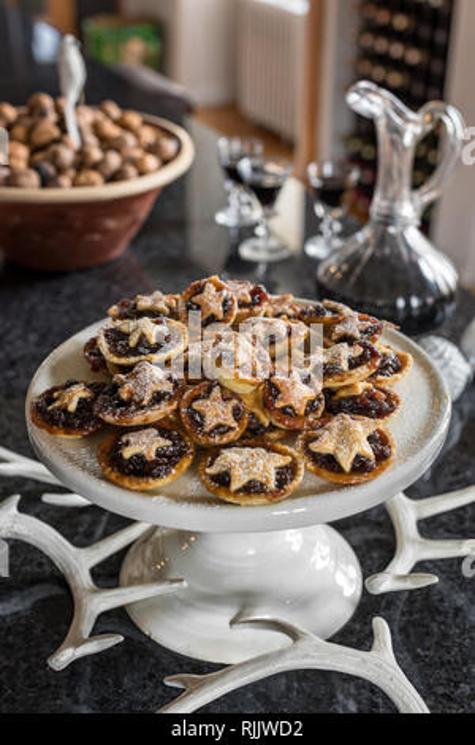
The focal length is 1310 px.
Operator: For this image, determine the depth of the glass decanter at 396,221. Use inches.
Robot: 53.4 in.
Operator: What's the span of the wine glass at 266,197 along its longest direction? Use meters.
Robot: 0.127 m.
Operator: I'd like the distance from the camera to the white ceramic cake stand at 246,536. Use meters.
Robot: 1.051 m.
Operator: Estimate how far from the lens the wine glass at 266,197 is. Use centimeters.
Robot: 161.0 cm.
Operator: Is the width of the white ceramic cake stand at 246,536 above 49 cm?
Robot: Nope.
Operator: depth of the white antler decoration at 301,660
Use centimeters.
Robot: 95.6 cm.
